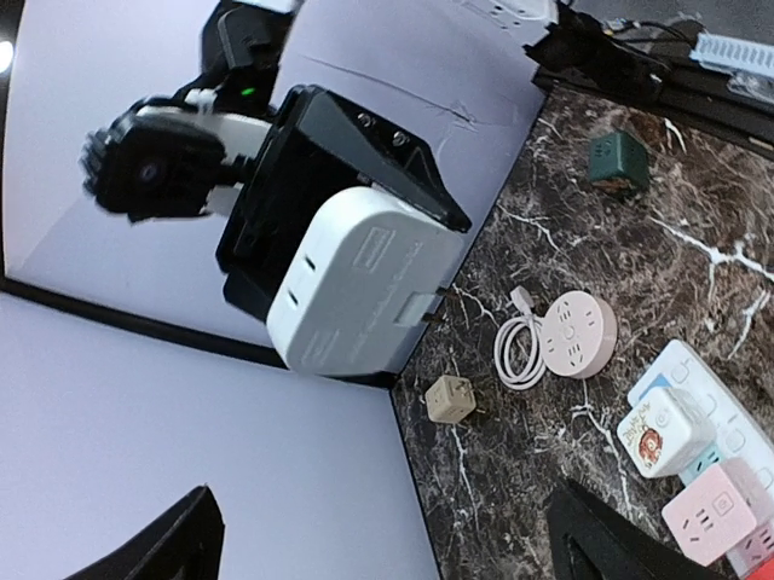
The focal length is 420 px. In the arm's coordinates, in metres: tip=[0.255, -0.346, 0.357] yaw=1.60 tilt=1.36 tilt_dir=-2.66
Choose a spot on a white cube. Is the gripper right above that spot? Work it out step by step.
White cube: pixel (668, 429)
Spot straight below the gripper: (773, 464)
Offset right in the picture ≈ -0.048 m
Offset up in the picture ≈ 0.052 m
Picture right, in the arm's axes = (cos(yaw), sin(yaw)) = (cos(1.60), sin(1.60)) = (-0.029, 1.000)
Picture up, in the arm's axes = (-sin(yaw), cos(yaw)) = (-1.000, -0.029)
Move = offset right × picture right + offset up × picture up = -0.048 × (-0.029, 1.000) + 0.052 × (-1.000, -0.029) = (-0.051, -0.050) m
Target = tip + move = (0.255, -0.346) + (-0.051, -0.050) = (0.204, -0.396) m
Length of the move = √((-0.051)² + (-0.050)²) = 0.071 m
Lined up (within 0.02 m)? 0.071 ≥ 0.02, so no
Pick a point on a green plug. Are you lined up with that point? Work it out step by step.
Green plug: pixel (619, 172)
Spot straight below the gripper: (773, 464)
Offset right in the picture ≈ -0.001 m
Offset up in the picture ≈ 0.321 m
Picture right, in the arm's axes = (cos(yaw), sin(yaw)) = (cos(1.60), sin(1.60)) = (-0.029, 1.000)
Picture up, in the arm's axes = (-sin(yaw), cos(yaw)) = (-1.000, -0.029)
Move = offset right × picture right + offset up × picture up = -0.001 × (-0.029, 1.000) + 0.321 × (-1.000, -0.029) = (-0.321, -0.010) m
Target = tip + move = (0.255, -0.346) + (-0.321, -0.010) = (-0.066, -0.356) m
Length of the move = √((-0.321)² + (-0.010)²) = 0.321 m
Lined up (within 0.02 m)? 0.321 ≥ 0.02, so no
